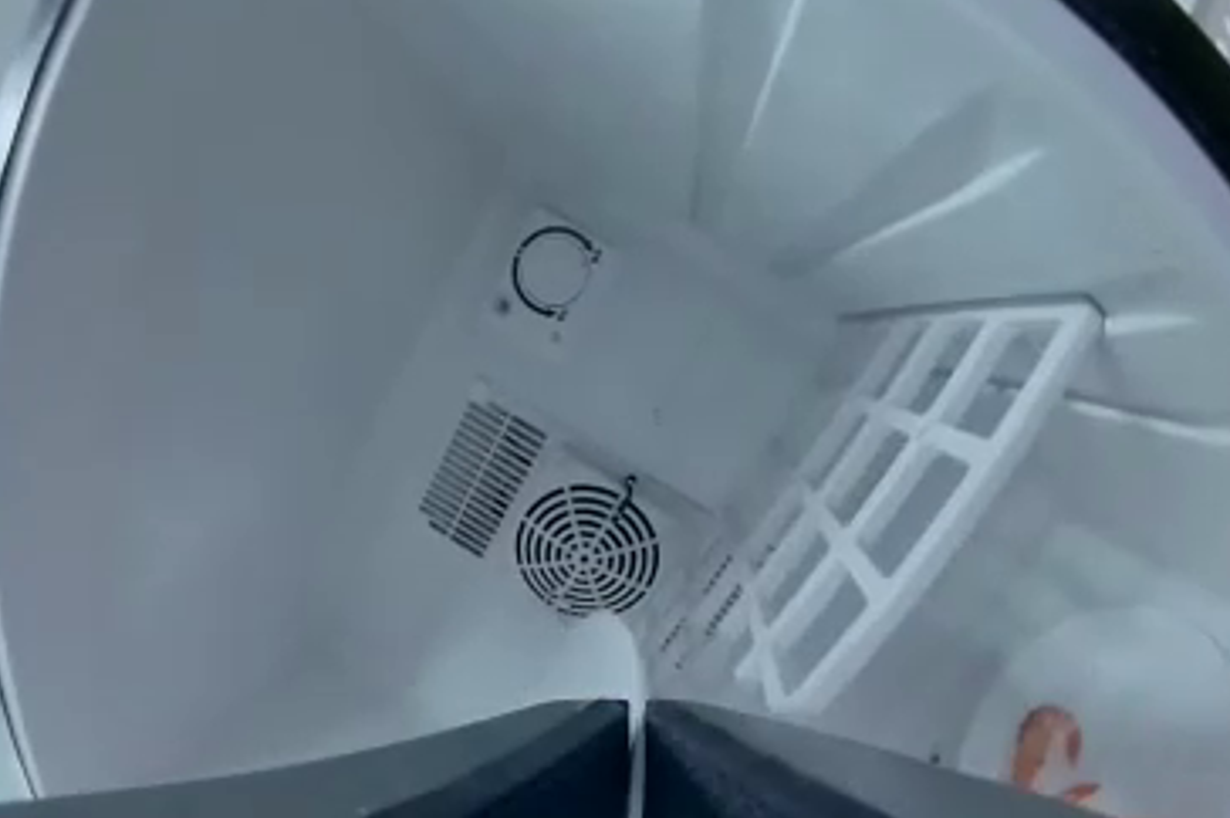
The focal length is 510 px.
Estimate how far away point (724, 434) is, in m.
0.264
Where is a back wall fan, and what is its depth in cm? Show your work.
Position in the image: (572, 549)
Endpoints: (515, 550), (660, 550)
Span in pixels = 660 - 515 = 145 px
Physical span ≈ 8.3 cm
Distance = focal length × physical span / span in pixels = 510 × 8.3 / 145 = 29.2 cm
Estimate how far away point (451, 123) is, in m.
0.168
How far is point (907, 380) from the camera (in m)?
0.142
